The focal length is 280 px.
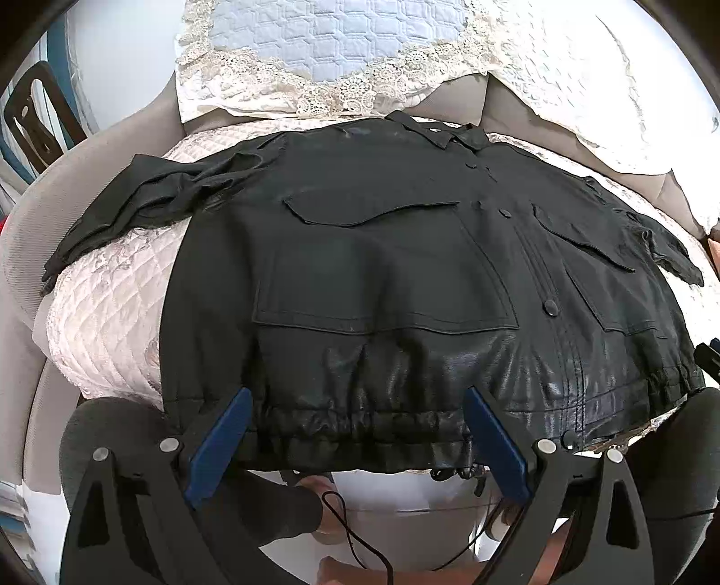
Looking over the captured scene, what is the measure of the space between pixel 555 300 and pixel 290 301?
0.20 m

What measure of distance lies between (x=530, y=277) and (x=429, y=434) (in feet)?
0.48

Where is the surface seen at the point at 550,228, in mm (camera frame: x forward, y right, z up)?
(241, 212, 88)

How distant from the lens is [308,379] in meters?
0.15

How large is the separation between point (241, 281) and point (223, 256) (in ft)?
0.11

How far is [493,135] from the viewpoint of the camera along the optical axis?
50.0cm

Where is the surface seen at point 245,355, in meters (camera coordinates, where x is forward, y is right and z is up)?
(0.152, -0.065, -0.027)

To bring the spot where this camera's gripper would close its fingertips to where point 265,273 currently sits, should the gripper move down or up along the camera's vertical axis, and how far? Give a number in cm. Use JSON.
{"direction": "up", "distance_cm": 5.8}

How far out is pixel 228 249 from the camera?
19.6 centimetres

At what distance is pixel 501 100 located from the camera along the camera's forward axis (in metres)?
0.44

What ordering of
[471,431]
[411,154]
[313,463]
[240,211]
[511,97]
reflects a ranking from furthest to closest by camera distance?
[511,97] > [411,154] > [240,211] > [313,463] > [471,431]

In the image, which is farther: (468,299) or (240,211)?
(240,211)

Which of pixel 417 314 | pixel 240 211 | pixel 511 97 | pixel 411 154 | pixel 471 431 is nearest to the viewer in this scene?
pixel 471 431

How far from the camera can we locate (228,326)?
0.525ft

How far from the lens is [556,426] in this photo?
5.25 inches

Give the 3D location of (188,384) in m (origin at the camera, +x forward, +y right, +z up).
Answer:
(0.142, -0.102, -0.046)

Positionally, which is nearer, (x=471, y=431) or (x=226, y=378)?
(x=471, y=431)

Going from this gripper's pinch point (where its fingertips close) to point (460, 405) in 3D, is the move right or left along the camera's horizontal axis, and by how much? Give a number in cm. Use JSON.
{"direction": "right", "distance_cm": 5.6}

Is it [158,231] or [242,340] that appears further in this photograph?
[158,231]

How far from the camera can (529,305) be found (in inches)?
6.76

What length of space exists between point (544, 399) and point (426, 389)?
3.27 inches

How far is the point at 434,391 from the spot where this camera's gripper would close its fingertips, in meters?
0.04

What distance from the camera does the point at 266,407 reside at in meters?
0.14

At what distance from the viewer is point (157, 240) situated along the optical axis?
0.23 m

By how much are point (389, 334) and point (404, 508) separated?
55.6 cm

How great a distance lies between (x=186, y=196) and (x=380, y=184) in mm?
200

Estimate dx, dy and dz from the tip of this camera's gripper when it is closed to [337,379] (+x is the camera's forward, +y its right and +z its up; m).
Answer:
(0.018, -0.010, -0.004)
